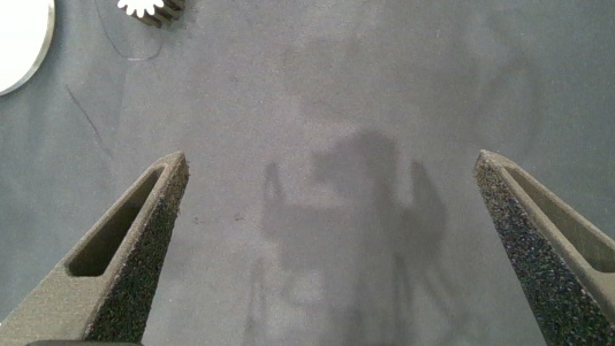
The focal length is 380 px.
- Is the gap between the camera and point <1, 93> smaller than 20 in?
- Yes.
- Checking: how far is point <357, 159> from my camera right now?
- 10.5 in, roughly.
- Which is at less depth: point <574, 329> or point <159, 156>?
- The closer one is point <574, 329>.
